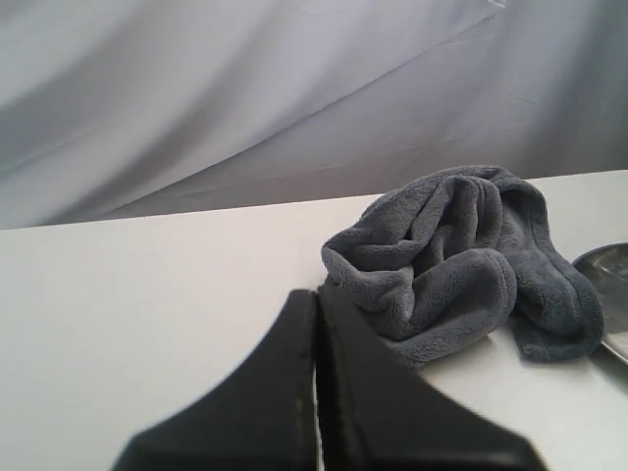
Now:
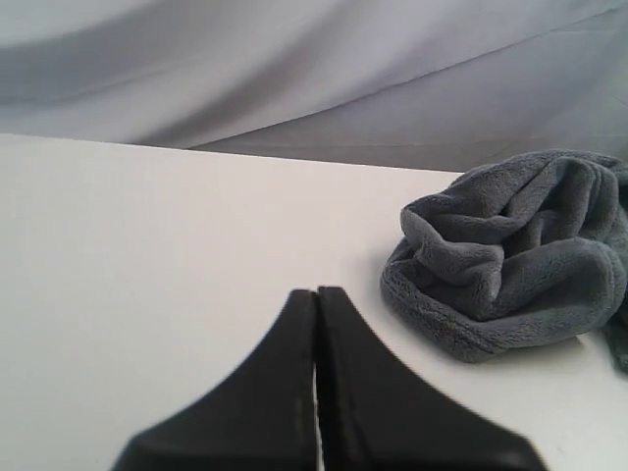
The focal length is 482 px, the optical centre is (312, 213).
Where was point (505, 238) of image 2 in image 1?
[413, 259]
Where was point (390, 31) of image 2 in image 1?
[294, 67]
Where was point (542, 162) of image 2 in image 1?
[433, 184]
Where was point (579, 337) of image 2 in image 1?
[489, 335]
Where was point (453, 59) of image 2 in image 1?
[358, 83]
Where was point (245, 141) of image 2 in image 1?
[174, 192]
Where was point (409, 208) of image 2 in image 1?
[327, 245]
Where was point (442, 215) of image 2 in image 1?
[356, 247]
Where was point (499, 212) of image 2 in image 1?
[404, 236]
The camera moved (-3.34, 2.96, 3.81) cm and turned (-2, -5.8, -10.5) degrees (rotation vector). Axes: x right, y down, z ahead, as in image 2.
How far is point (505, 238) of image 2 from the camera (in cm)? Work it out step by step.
In image 1: (413, 259)
Lens distortion: small
With the camera's turn undone = (413, 259) rotated by (2, 5.8, 10.5) degrees = (456, 266)
Parallax in x = 456 - 505 = -49 px
Pixels from centre = 456 - 312 = 144 px
Depth = (focal length * move right - pixels from centre * move ahead) / parallax = (482 * (-3.34) - 144 * 3.81) / (-49) = (-1609.88 - 548.64) / (-49) = -2158.52 / (-49) = 44.1 cm
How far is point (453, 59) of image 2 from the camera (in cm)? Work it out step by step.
In image 1: (358, 83)
Lens distortion: small
With the camera's turn undone = (358, 83) rotated by (2, 5.8, 10.5) degrees = (434, 78)
Parallax in x = 434 - 453 = -19 px
Pixels from centre = 434 - 312 = 122 px
Depth = (focal length * move right - pixels from centre * move ahead) / parallax = (482 * (-3.34) - 122 * 3.81) / (-19) = (-1609.88 - 464.82) / (-19) = -2074.7 / (-19) = 109.2 cm
